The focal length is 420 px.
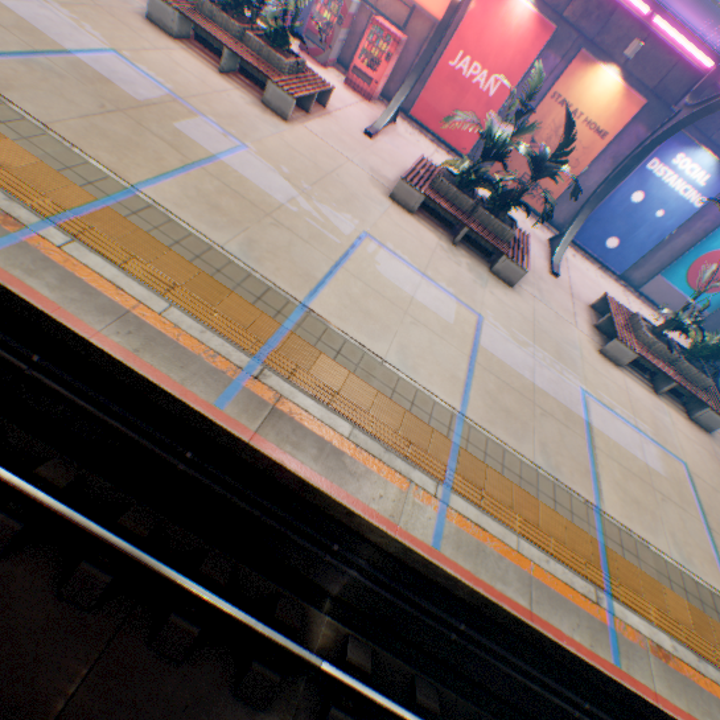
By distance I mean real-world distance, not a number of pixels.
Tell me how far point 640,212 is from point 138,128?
1586 cm

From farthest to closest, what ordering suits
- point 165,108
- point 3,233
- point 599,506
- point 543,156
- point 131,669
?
1. point 543,156
2. point 165,108
3. point 599,506
4. point 3,233
5. point 131,669

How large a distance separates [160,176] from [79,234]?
2.01 meters

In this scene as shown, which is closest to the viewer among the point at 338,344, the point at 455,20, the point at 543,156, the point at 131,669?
the point at 131,669

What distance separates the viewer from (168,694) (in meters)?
3.97

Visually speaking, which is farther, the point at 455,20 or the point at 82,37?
the point at 455,20

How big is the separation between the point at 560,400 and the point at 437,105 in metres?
11.9

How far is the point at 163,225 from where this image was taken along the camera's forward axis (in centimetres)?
610

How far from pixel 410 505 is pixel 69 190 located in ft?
19.8

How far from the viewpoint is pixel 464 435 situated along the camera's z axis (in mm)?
6536

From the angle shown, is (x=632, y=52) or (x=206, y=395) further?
(x=632, y=52)

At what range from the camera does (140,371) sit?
4535mm

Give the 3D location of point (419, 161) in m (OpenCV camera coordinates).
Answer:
(1.64, -5.46, 11.81)

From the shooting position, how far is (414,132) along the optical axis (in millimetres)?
15562

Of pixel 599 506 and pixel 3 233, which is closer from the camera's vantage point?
pixel 3 233

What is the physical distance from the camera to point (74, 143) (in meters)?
6.19

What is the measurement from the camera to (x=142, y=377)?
4.56 meters

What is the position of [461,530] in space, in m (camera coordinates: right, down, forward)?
(1.30, 2.18, 5.37)

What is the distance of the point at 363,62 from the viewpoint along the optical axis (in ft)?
47.9

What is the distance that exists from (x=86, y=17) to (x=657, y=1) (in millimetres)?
14795

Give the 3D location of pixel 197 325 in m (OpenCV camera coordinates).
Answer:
(-2.03, -0.42, 5.28)

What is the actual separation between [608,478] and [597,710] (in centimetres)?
362

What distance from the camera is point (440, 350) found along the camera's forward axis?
7.61 metres
